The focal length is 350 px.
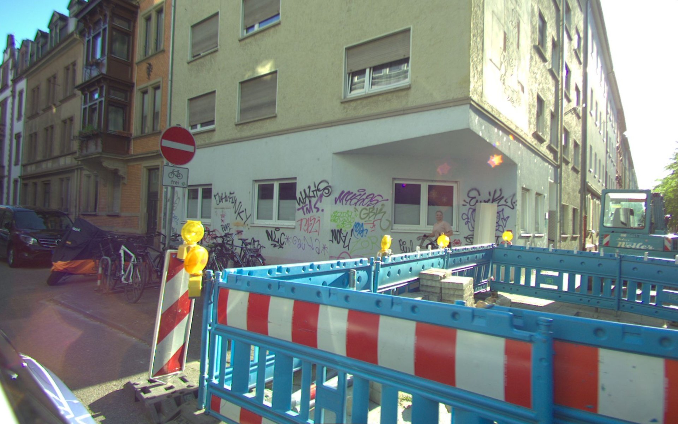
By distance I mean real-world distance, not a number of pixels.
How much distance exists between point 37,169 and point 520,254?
29.4 metres

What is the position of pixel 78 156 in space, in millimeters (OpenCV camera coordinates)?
(-13889, -2890, 19193)

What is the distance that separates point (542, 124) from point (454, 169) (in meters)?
5.16

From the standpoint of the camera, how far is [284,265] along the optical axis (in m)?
9.78

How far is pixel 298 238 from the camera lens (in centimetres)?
954

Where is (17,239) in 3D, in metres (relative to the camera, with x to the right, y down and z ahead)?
(-8.91, 0.78, 9.92)

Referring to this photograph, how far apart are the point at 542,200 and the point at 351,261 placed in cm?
751

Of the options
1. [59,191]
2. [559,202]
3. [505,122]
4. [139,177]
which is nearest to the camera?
[505,122]

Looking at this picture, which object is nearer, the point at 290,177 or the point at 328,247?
the point at 328,247

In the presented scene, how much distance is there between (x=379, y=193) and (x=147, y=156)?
1040cm

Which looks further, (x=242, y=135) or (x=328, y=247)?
(x=242, y=135)

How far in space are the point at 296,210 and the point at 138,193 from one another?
9.11m

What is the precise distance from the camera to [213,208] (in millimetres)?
11875

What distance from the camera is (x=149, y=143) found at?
14.7 m

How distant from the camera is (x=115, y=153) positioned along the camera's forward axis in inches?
606

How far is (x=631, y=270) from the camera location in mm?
6137

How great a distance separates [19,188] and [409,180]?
3008 centimetres

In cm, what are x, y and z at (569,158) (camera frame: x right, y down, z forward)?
(1048, -227, 1566)

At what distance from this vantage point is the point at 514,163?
9.49 m

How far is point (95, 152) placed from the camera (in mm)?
15328

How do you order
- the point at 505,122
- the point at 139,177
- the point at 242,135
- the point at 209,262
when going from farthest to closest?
the point at 139,177
the point at 242,135
the point at 505,122
the point at 209,262

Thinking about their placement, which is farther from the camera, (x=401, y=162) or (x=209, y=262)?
(x=401, y=162)

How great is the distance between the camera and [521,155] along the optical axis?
31.6ft
